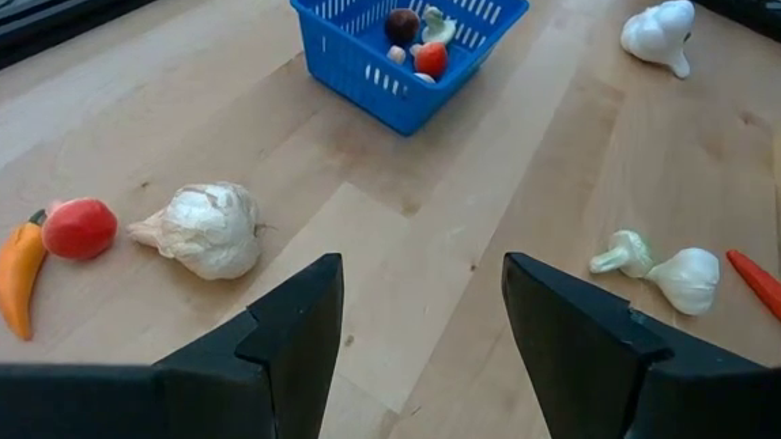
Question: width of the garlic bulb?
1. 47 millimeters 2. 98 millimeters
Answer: 1. 47 millimeters

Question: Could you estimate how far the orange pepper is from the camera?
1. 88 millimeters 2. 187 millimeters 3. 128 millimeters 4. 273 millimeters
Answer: 2. 187 millimeters

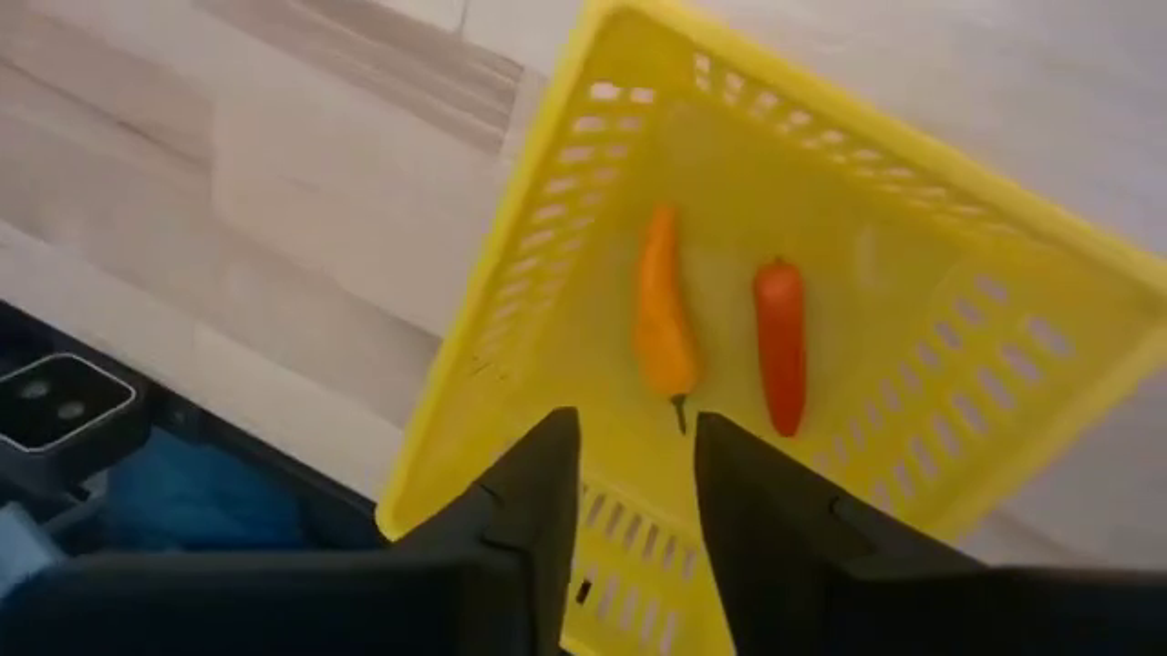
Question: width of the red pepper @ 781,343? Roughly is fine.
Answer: 12 millimeters

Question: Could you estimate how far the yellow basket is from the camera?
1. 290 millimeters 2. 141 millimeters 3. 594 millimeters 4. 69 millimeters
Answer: 2. 141 millimeters

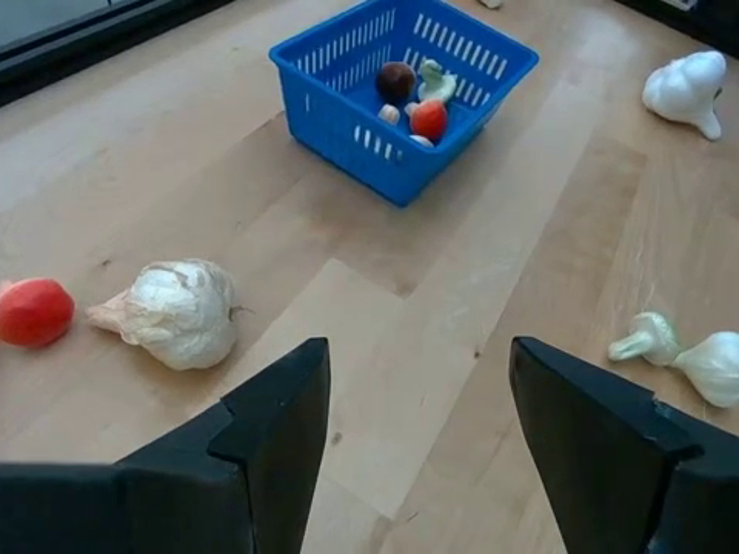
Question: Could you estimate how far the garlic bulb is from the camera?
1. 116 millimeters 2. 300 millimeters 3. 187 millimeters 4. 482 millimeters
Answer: 3. 187 millimeters

